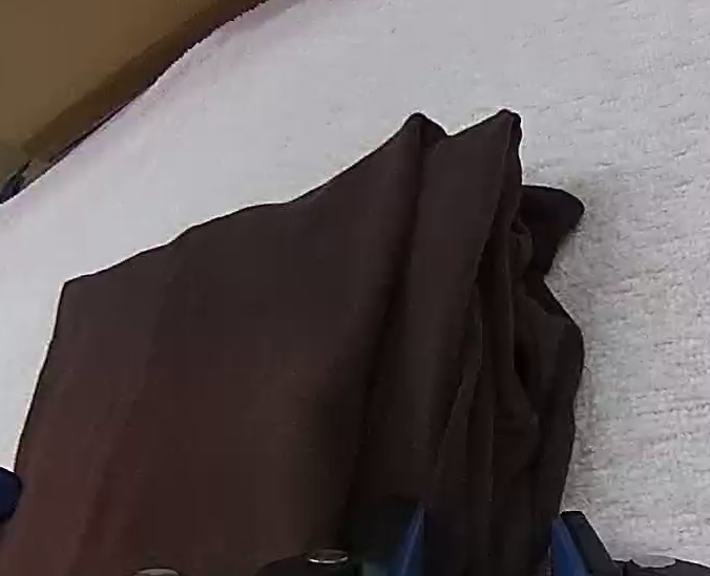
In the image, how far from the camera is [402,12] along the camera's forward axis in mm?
372

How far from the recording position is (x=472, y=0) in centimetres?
33.6

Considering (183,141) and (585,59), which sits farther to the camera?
(183,141)

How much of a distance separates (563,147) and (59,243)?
15.28 inches

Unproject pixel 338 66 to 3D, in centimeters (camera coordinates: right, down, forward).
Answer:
(-1.0, -11.0, 38.1)

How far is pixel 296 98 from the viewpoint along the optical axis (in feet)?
1.288

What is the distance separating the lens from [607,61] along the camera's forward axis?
0.839 feet

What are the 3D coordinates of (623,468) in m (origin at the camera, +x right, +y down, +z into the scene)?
(0.063, 0.043, 0.174)

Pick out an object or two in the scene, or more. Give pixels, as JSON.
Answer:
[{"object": "garment", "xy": [318, 367]}]

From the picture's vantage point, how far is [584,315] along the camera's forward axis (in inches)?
8.14

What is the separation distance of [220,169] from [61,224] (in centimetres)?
19.8

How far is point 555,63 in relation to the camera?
0.274m

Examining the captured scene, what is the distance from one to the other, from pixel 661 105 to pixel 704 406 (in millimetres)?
106

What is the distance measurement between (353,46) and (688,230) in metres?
0.233

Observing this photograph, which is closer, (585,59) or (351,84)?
(585,59)

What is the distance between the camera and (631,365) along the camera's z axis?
0.188 meters

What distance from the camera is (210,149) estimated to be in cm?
42.6
